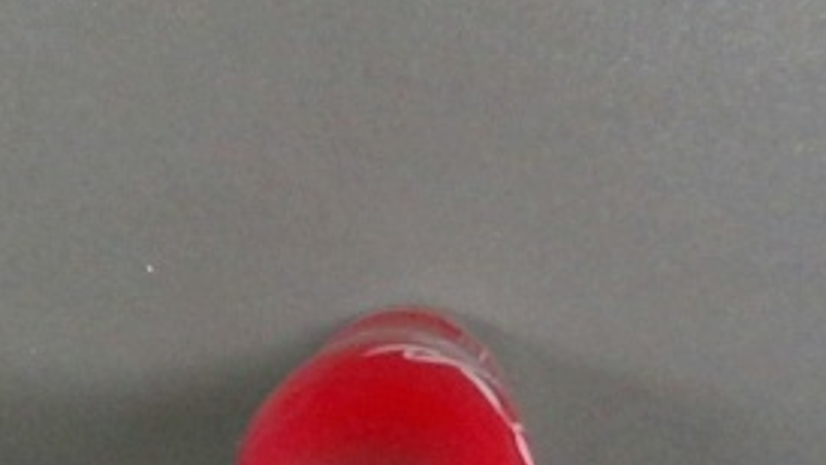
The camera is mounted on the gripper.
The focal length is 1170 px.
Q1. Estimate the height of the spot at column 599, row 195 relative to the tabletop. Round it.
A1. 0 centimetres

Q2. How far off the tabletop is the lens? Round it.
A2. 30 centimetres

